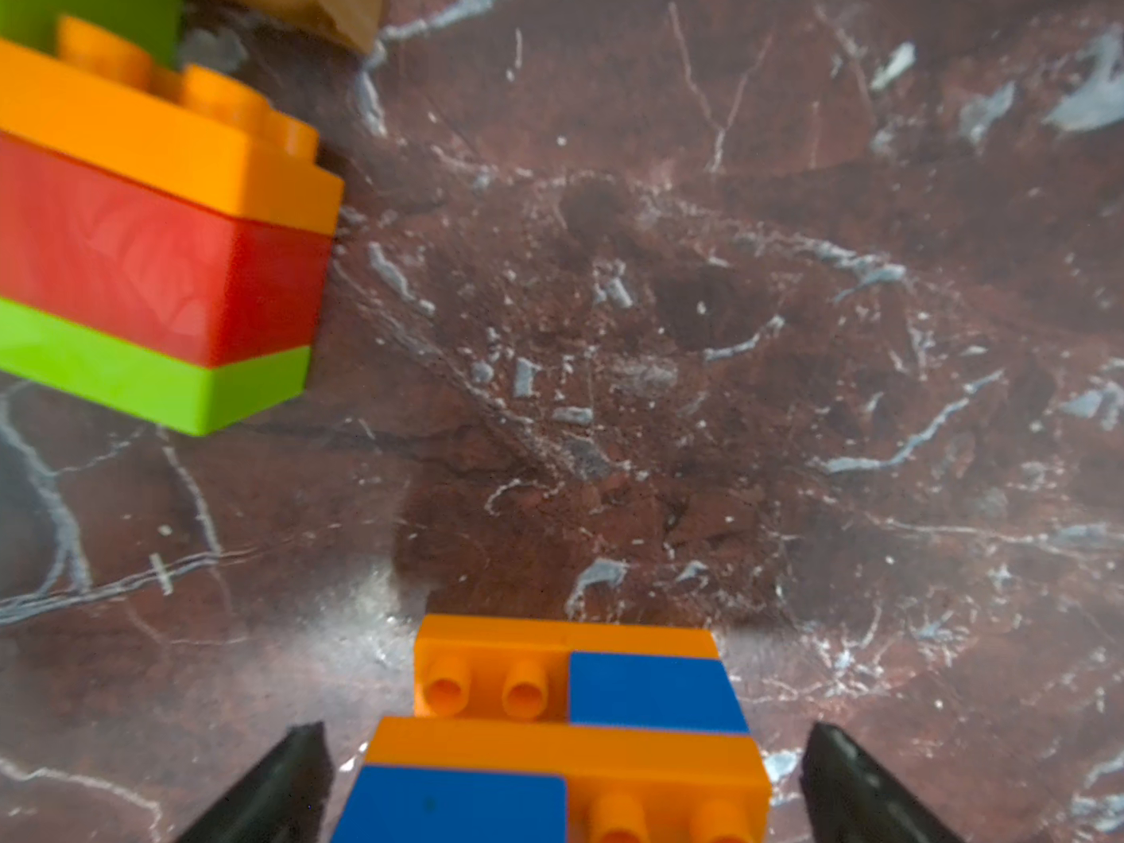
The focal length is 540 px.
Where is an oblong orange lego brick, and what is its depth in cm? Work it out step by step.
Position in the image: (90, 114)
Edge pixels: (56, 150), (97, 39)
Apparent size = sqrt((97 - 56)**2 + (150 - 39)**2) = 118 px
Actual size ~ 1.4 cm
Distance = focal length * actual size / apparent size = 540 * 1.4 / 118 = 6.4 cm
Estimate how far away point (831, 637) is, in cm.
12.0
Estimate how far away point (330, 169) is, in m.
0.097
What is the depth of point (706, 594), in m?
0.118
